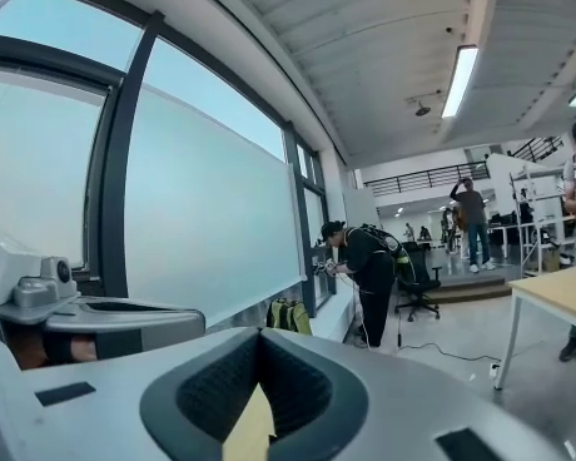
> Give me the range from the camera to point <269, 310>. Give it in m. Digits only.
1.237
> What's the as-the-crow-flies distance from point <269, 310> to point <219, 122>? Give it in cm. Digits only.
135.1
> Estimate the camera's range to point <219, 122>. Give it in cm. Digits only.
115.5
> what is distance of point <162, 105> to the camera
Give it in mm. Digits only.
769
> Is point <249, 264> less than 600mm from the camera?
No.
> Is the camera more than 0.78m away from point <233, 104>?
Yes.
